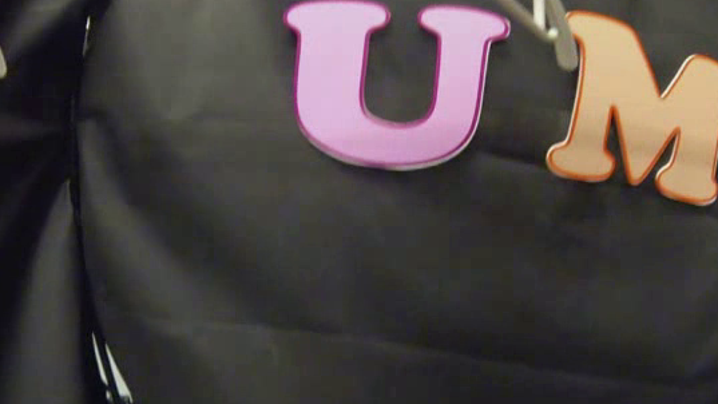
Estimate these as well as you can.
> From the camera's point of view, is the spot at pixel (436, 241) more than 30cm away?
yes
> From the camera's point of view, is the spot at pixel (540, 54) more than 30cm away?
yes
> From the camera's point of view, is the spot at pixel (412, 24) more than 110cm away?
no
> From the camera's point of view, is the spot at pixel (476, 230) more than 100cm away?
no
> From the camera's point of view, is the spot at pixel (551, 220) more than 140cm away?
no
